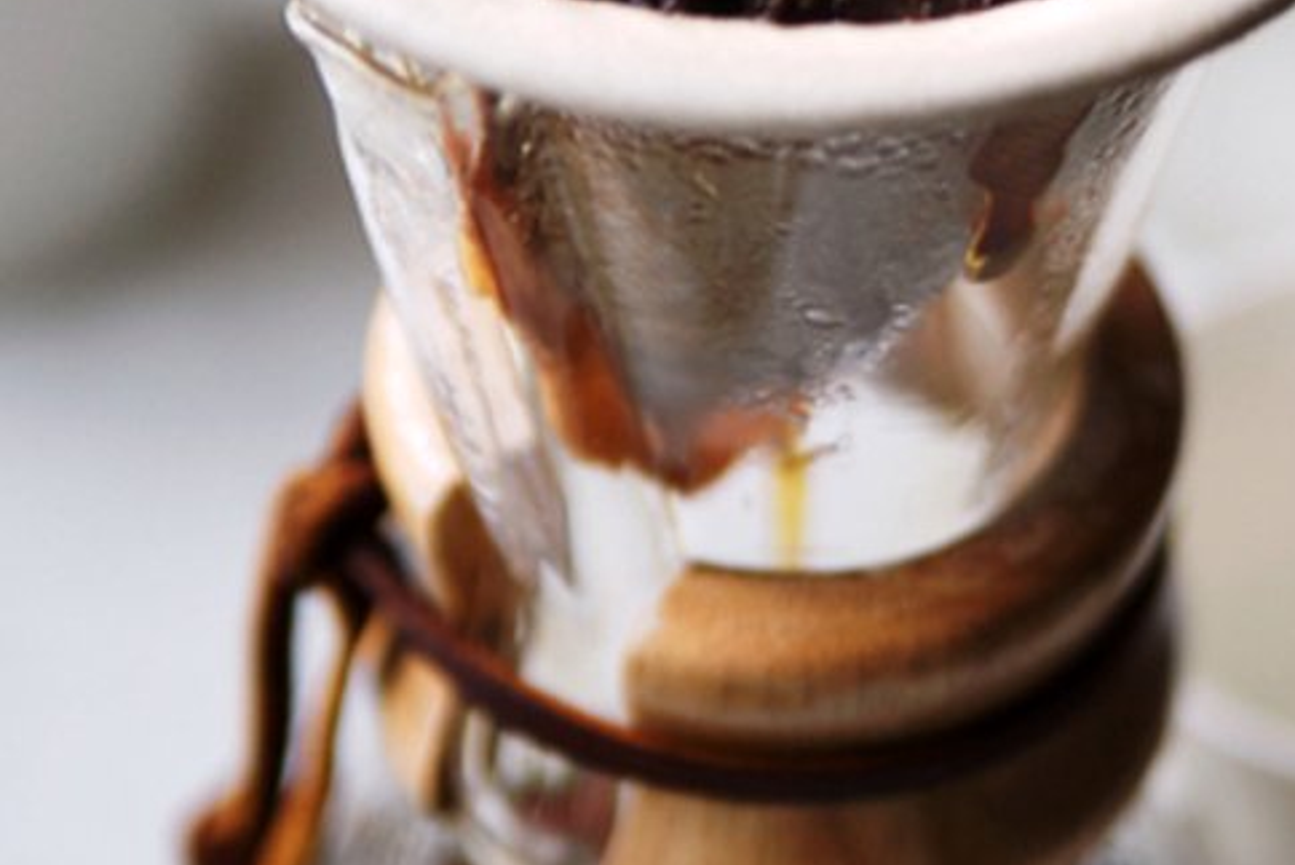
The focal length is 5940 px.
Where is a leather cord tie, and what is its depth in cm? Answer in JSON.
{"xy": [389, 601], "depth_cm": 56.5}
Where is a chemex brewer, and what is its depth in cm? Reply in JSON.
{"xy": [761, 427], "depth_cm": 52.5}
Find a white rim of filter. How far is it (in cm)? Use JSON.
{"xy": [801, 65], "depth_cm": 45.6}
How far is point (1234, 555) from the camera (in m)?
0.785
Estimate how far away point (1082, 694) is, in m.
0.564
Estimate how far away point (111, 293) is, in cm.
77.8
